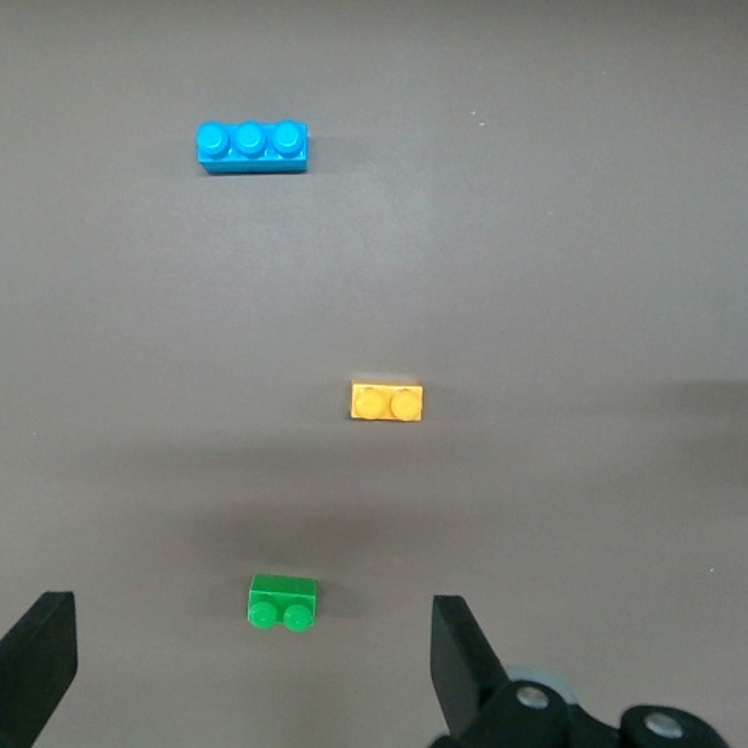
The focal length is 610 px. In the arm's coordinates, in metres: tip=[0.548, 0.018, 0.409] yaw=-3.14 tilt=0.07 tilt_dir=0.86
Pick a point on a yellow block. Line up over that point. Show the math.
Yellow block: pixel (377, 401)
Spot straight below the gripper: (303, 385)
Error right in the picture ~ 0.067 m
Error up in the picture ~ -0.008 m
Picture right, in the arm's axes = (cos(yaw), sin(yaw)) = (cos(-3.14), sin(-3.14)) = (-1.000, -0.002)
Picture up, in the arm's axes = (-sin(yaw), cos(yaw)) = (0.002, -1.000)
Move = error right * picture right + error up * picture up = 0.067 * (-1.000, -0.002) + (-0.008) * (0.002, -1.000) = (-0.067, 0.008) m
Target = tip + move = (0.548, 0.018) + (-0.067, 0.008) = (0.481, 0.026) m
Length of the move = sqrt((-0.067)**2 + 0.008**2) = 0.067 m
Lined up to begin with (within 0.02 m)? 0.067 >= 0.02, so no
